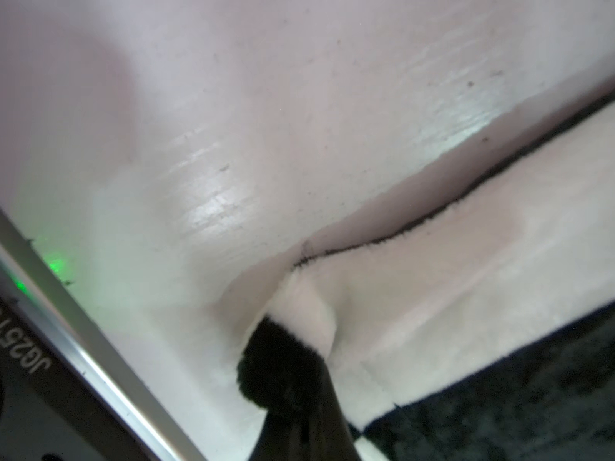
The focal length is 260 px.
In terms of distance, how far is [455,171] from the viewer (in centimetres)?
7.8

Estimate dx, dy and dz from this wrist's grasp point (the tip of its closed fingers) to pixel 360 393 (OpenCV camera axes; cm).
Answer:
(2.2, 0.8, 0.2)

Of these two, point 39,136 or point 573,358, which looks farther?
point 573,358

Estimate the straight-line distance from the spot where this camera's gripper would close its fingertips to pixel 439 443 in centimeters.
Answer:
6.9

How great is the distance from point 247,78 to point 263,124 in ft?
0.035

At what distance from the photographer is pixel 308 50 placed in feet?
0.210

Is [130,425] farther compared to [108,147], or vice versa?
[130,425]

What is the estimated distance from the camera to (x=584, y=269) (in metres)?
0.089

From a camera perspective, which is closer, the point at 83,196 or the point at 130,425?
the point at 83,196

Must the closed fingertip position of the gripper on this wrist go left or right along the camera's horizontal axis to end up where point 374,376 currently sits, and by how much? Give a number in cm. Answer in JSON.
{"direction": "right", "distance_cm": 2.6}

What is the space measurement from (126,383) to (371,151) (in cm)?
11.0

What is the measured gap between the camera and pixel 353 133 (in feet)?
0.235

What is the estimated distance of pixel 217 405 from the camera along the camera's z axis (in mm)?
98

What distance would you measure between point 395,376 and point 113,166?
0.111 metres

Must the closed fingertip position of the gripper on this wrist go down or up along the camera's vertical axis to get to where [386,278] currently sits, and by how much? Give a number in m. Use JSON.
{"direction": "up", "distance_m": 0.035}

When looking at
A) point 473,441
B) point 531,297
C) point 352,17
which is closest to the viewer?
point 352,17

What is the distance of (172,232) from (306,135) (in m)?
0.047

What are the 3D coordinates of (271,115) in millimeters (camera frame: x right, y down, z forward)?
(-9, -29, 68)

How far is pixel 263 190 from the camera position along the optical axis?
74 millimetres

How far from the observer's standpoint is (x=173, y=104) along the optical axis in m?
0.065

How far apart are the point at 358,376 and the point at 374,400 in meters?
0.014

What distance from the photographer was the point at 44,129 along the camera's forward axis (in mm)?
63

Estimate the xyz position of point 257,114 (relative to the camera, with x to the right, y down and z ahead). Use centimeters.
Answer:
(-1.3, -2.9, 6.7)

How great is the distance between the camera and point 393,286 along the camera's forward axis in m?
0.082

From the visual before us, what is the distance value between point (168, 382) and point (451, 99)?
0.412ft

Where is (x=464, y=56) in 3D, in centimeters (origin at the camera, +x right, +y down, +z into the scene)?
(4.1, -4.3, 6.8)

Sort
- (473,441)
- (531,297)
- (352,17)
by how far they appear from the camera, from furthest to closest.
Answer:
(473,441), (531,297), (352,17)
